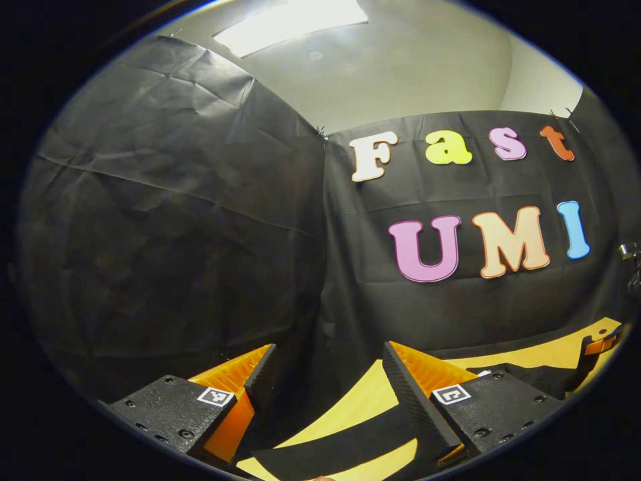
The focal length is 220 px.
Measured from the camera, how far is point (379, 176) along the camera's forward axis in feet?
3.159

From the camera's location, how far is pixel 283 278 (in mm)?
672

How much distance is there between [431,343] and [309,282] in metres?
0.602

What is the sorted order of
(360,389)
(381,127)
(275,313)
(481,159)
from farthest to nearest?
(381,127), (481,159), (275,313), (360,389)

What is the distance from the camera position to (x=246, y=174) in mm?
567

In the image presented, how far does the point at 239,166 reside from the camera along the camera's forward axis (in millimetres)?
542

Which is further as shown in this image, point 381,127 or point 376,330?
point 381,127

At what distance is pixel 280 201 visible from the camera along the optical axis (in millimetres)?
718

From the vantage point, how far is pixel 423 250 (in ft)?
2.623

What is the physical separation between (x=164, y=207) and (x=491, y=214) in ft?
3.503

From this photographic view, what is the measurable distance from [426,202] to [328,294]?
2.118 ft

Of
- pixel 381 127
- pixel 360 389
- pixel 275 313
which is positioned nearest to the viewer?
pixel 360 389

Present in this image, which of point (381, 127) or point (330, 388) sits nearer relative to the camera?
point (330, 388)

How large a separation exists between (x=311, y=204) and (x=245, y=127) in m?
0.480

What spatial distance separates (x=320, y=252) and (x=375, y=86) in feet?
5.089

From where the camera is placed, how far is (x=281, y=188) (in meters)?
0.730

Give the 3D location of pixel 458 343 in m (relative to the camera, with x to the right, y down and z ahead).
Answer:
(0.566, 0.488, 0.641)

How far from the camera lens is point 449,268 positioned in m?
0.734

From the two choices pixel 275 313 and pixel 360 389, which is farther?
pixel 275 313

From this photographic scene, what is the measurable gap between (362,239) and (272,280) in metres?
0.502

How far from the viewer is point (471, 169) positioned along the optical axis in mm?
725

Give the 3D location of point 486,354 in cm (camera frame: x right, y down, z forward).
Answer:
(70.4, 55.8, 56.4)

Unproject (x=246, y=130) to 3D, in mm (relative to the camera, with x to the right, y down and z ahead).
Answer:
(-245, -404, 573)
